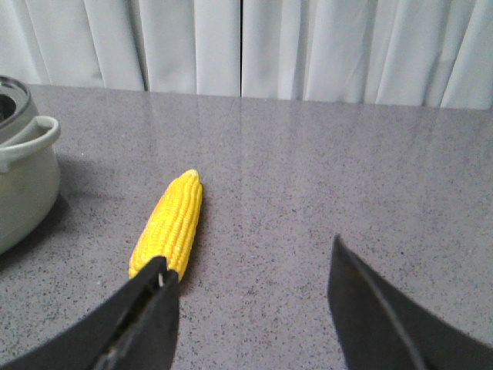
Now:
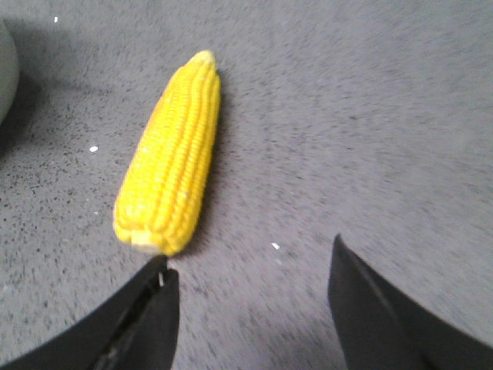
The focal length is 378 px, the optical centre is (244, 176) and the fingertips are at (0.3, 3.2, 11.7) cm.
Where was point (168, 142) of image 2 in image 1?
[168, 218]
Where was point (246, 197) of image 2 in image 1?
[219, 260]
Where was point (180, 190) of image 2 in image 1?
[176, 245]
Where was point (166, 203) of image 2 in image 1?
[166, 252]
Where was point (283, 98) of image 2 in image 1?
[246, 199]
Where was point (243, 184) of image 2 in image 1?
[218, 252]
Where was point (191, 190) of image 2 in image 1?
[183, 246]
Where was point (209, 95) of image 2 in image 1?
[195, 193]
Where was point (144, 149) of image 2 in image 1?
[152, 223]
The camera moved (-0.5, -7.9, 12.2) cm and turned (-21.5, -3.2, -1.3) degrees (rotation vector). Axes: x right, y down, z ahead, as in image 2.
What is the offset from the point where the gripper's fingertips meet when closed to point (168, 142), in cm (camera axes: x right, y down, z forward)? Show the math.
In image 1: (168, 218)
Lens distortion: small
With the camera's turn undone = (168, 218) rotated by (21.5, 3.2, 1.3) degrees = (189, 72)
Shift in y = 72 - 142 = -70 px
Pixels from centre = 72 - 176 = -104 px
Depth = (focal length * move down - pixels from centre * move ahead) / shift = (378 * (-7.9) - (-104) * 12.2) / (-70) = (-2986.2 - (-1268.8)) / (-70) = -1717.4 / (-70) = 24.5 cm
Right of the camera = (x - centre x) * depth / focal length = (168 - 244) * 24.5 / 378 = -4.9 cm
Down from the camera = (y - centre y) * depth / focal length = (142 - 176) * 24.5 / 378 = -2.2 cm
Offset = (right, down, depth) - fingertips = (-4.9, -2.2, 24.5) - (0.3, 3.2, 11.7) = (-5.2, -5.4, 12.8) cm
Is that point where the fingertips would close? no
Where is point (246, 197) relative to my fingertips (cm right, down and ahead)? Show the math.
In image 1: (219, 260)
Lens distortion: small
With the camera's turn undone = (219, 260) rotated by (21.5, 3.2, 1.3) degrees = (240, 116)
Shift in y = 116 - 197 = -81 px
Pixels from centre = 116 - 176 = -60 px
Depth = (focal length * move down - pixels from centre * move ahead) / shift = (378 * (-7.9) - (-60) * 12.2) / (-81) = (-2986.2 - (-732)) / (-81) = -2254.2 / (-81) = 27.8 cm
Right of the camera = (x - centre x) * depth / focal length = (246 - 244) * 27.8 / 378 = 0.1 cm
Down from the camera = (y - centre y) * depth / focal length = (197 - 176) * 27.8 / 378 = 1.5 cm
Offset = (right, down, depth) - fingertips = (0.1, 1.5, 27.8) - (0.3, 3.2, 11.7) = (-0.2, -1.7, 16.1) cm
Is that point where the fingertips would close? no
